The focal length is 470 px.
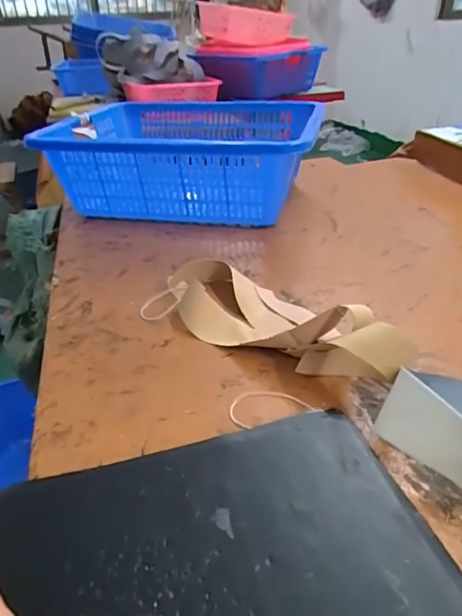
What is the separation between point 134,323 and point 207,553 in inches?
13.21

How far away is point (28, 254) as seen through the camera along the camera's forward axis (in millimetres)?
1016

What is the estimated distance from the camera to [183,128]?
1069 mm

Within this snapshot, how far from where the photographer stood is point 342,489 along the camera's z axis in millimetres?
366

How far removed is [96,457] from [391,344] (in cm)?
29.4

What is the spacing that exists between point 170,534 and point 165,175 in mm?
603

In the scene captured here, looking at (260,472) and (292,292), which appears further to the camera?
(292,292)

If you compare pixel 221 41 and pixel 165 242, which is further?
pixel 221 41

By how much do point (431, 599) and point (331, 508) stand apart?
0.083 m

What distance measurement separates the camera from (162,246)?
0.823 metres

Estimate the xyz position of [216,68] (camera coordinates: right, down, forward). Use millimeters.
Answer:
(-49, -807, 1570)

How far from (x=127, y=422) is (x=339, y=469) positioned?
0.683ft

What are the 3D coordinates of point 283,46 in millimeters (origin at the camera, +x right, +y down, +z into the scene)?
(175, -870, 1554)

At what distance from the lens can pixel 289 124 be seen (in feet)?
3.453

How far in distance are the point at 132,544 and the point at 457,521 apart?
0.248 metres

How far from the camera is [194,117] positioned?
1.101 metres

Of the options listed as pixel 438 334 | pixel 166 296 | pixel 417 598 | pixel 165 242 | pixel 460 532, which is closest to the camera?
pixel 417 598

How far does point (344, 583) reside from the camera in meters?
0.309

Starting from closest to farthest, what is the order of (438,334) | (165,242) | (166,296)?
(438,334) → (166,296) → (165,242)

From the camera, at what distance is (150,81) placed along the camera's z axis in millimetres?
1507

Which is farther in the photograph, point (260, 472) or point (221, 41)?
point (221, 41)

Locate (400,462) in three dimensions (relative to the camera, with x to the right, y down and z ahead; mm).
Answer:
(150, 136, 412)

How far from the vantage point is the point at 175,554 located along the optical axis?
12.91 inches
